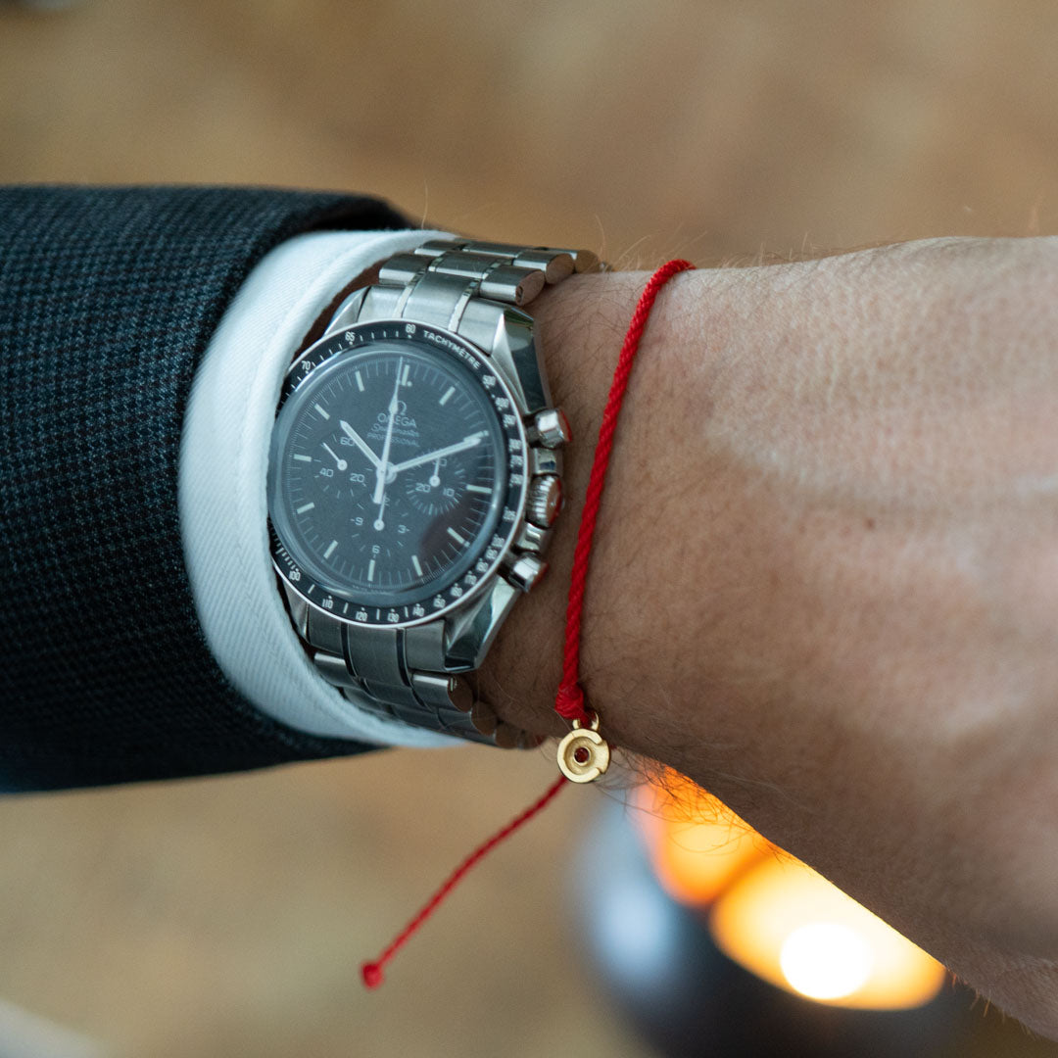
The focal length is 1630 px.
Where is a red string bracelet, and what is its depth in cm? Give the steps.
Pixel: (577, 604)
Edge pixels: (375, 985), (683, 261)
Apparent span = √((683 - 375)² + (985 - 261)²) = 787 px
Real span ≈ 10.2 cm
Distance from the camera = focal length · real span / apparent span = 1630 · 10.2 / 787 = 21.1 cm
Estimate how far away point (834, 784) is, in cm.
20.1
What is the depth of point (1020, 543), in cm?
19.6
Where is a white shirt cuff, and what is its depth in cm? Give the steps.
Pixel: (241, 485)
Edge pixels: (266, 713), (275, 248)
Apparent span = √((275 - 266)² + (713 - 248)²) = 465 px
Real span ≈ 6.4 cm
Distance from the camera = focal length · real span / apparent span = 1630 · 6.4 / 465 = 22.4 cm
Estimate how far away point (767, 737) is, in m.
0.203
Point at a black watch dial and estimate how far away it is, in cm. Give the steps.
Pixel: (394, 473)
Edge pixels: (370, 621), (414, 325)
Apparent span = √((414 - 370)² + (621 - 325)²) = 299 px
Real span ≈ 4.1 cm
Distance from the camera = focal length · real span / apparent span = 1630 · 4.1 / 299 = 22.4 cm
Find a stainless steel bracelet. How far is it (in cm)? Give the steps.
Pixel: (458, 637)
Edge pixels: (420, 726), (492, 243)
Apparent span = √((492 - 420)² + (726 - 243)²) = 488 px
Real span ≈ 6.7 cm
Distance from the camera = focal length · real span / apparent span = 1630 · 6.7 / 488 = 22.4 cm
